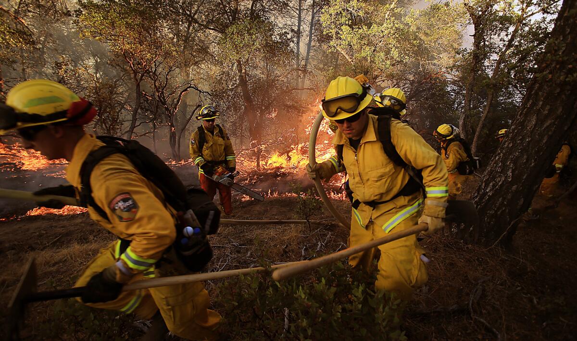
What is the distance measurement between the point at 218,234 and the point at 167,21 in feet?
36.4

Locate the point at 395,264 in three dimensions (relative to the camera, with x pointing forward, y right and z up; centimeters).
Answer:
(231, 106, -93)

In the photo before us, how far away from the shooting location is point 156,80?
13086 mm

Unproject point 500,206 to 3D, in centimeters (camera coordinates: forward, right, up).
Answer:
(373, 340, -58)

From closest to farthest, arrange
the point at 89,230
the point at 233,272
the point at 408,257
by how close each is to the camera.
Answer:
the point at 233,272, the point at 408,257, the point at 89,230

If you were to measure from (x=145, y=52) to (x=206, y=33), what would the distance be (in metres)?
5.06

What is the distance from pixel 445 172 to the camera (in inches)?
90.1

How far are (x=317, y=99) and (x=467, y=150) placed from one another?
1005 centimetres

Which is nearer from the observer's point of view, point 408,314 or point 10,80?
point 408,314

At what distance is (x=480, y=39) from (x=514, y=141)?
316 inches

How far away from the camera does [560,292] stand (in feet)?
10.4

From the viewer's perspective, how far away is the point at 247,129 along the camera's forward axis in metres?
17.8

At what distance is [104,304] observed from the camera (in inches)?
79.6

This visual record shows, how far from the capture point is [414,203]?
2.58 metres

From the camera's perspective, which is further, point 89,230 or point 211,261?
point 89,230

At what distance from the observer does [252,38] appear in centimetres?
1042

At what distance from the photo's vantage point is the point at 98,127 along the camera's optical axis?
49.3 ft

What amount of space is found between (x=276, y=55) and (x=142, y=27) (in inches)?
234

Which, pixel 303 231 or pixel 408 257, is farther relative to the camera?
pixel 303 231

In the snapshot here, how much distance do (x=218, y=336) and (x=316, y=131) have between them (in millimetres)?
2628

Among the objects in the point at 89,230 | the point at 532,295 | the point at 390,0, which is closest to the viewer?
the point at 532,295

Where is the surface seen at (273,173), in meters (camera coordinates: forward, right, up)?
(11.73, -0.74, -0.17)

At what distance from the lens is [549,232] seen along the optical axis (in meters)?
5.14
